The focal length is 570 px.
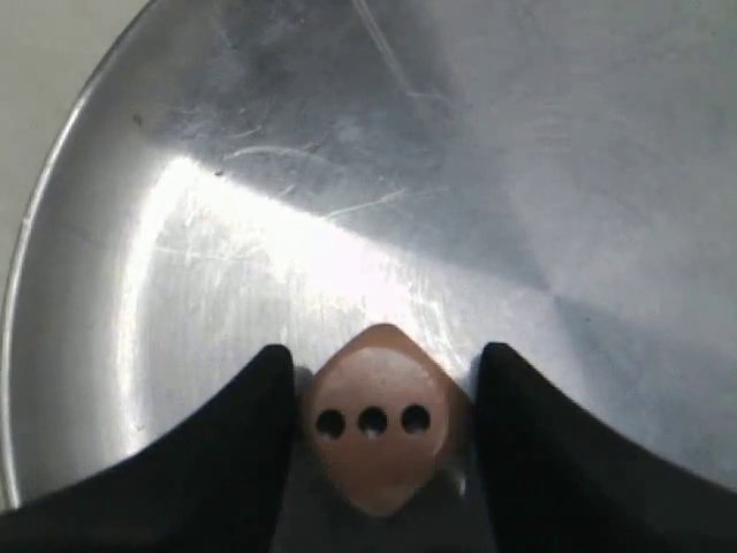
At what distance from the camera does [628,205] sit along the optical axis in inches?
5.92

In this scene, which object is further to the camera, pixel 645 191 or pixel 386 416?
pixel 645 191

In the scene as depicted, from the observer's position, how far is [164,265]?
5.85 inches

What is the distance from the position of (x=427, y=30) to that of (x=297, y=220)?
0.223 ft

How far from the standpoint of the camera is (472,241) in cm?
15.0

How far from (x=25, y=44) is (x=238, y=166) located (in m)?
0.088

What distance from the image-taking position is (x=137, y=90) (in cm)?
16.0

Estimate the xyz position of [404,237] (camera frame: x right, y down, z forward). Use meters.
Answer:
(0.010, -0.004, 0.149)

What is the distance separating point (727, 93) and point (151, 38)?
0.160 m

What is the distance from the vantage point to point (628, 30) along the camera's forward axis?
0.534ft

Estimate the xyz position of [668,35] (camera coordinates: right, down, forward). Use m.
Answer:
(0.085, -0.062, 0.162)

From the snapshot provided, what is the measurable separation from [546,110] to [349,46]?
5.9 cm

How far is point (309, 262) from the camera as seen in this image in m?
0.146

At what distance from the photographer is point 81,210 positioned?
0.501ft

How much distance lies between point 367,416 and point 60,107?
0.133 meters

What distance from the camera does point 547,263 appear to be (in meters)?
0.148

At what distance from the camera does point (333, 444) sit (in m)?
0.092

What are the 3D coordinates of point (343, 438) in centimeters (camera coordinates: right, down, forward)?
(-0.5, 3.6, 11.2)

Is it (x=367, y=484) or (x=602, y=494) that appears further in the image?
(x=367, y=484)

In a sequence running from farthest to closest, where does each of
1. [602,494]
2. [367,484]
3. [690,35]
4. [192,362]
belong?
[690,35] > [192,362] > [367,484] > [602,494]

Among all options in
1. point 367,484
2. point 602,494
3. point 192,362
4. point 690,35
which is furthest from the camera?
point 690,35

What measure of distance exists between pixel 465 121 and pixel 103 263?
0.105m

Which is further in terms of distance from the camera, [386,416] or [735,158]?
[735,158]
